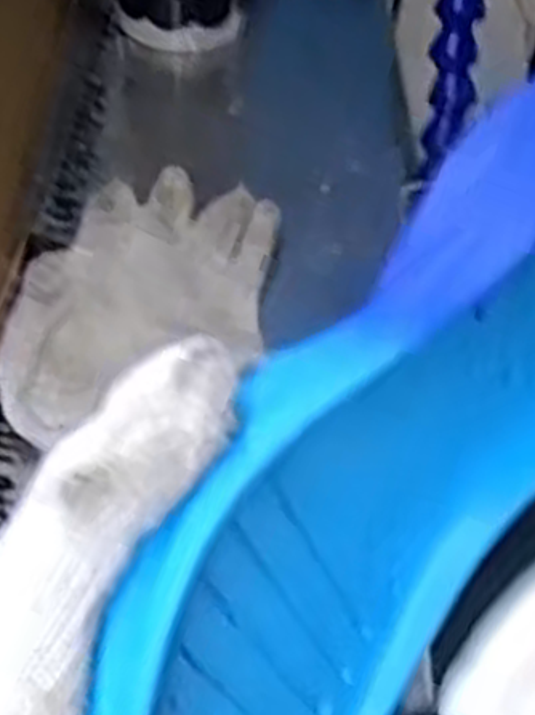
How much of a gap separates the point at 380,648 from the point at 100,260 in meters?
0.37

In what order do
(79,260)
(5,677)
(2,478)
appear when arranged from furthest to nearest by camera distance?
(79,260) → (2,478) → (5,677)

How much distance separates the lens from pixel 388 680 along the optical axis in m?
0.31

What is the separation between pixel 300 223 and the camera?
678 mm

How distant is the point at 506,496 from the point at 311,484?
66 mm

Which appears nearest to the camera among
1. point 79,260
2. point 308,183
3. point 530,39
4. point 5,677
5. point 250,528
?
point 5,677

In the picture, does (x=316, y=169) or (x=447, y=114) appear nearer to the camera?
(x=447, y=114)

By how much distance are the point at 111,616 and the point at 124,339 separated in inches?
14.90

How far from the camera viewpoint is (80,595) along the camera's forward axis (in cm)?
23.5

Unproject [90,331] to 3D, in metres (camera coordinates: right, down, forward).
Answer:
(-0.086, -0.012, 0.607)

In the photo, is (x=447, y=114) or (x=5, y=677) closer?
(x=5, y=677)

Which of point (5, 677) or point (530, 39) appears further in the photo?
point (530, 39)

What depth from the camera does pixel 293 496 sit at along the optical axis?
274 mm

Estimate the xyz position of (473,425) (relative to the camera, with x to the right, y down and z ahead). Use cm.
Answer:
(5.1, 1.7, 30.8)

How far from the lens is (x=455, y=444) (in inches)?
12.05

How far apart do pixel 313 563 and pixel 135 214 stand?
0.41 meters

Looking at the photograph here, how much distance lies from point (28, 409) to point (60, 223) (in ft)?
0.47

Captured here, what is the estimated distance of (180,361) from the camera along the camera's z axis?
245 mm

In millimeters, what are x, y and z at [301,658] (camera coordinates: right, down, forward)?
(8, 70, 288)

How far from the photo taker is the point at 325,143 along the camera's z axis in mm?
747

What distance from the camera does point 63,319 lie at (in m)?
0.60

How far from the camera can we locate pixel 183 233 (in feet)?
2.16

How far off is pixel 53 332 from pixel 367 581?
33.5 cm
